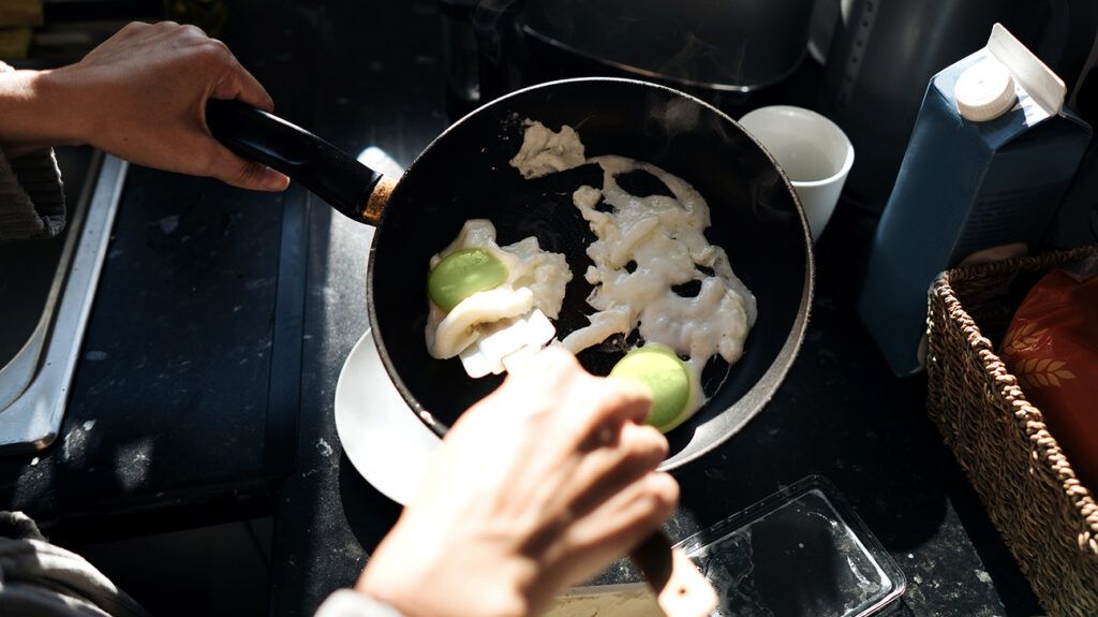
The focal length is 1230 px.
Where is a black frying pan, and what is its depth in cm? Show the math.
Location: (558, 228)
Edges: (216, 135), (809, 267)
Span in the image = √((809 - 216)² + (267 - 135)²) = 608 px
True span ≈ 38.0 cm
Depth = focal length × true span / span in the image = 1230 × 38.0 / 608 = 76.9 cm
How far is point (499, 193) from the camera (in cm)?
81.4
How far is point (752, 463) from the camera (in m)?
0.790
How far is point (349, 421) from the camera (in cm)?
77.5
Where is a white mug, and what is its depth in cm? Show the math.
Location: (805, 156)
Edges: (773, 105), (833, 209)
Span in the image = √((833 - 773)² + (209 - 105)²) = 120 px
True span ≈ 8.3 cm
Depth = focal length × true span / span in the image = 1230 × 8.3 / 120 = 85.1 cm
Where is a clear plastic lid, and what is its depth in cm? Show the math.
Location: (797, 558)
Edges: (679, 544), (903, 573)
Span in the image = √((903 - 679)² + (573 - 544)²) = 226 px
True span ≈ 13.5 cm
Depth = focal length × true span / span in the image = 1230 × 13.5 / 226 = 73.5 cm
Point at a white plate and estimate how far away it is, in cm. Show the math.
Location: (381, 425)
Edges: (351, 350), (407, 502)
Span in the image = √((407 - 351)² + (502 - 350)²) = 162 px
True span ≈ 10.2 cm
Depth = focal length × true span / span in the image = 1230 × 10.2 / 162 = 77.4 cm
